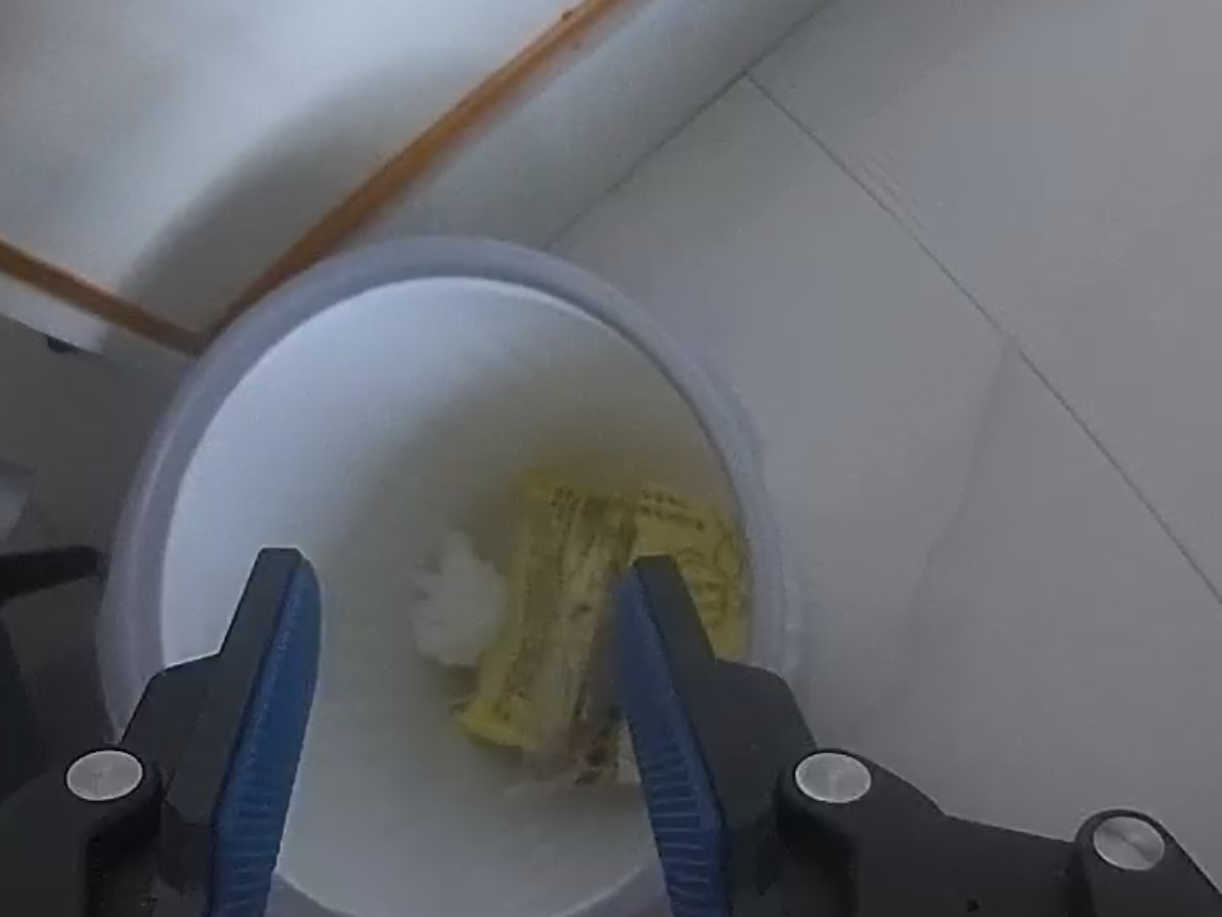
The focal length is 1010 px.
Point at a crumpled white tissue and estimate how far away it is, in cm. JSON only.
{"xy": [463, 596], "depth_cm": 39.6}
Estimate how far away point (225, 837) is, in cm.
7.4
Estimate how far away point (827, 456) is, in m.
0.405
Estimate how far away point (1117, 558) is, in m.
0.337
